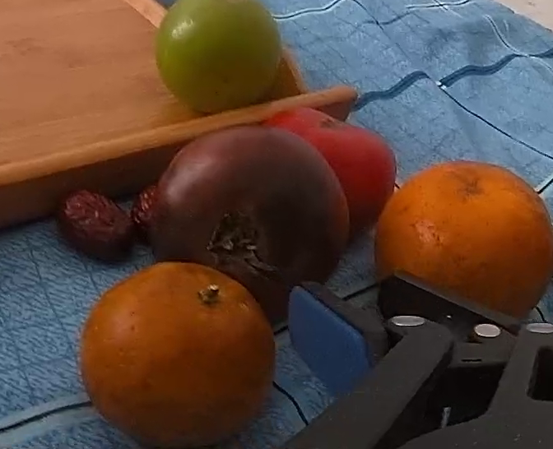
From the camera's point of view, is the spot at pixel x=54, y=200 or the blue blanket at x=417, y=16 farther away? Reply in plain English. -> The blue blanket at x=417, y=16 is further.
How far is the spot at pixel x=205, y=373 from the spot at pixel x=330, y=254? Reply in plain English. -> approx 6.2 centimeters
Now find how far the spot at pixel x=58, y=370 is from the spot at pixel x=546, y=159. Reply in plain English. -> Around 26.4 centimeters, point to point.
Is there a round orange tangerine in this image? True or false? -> true
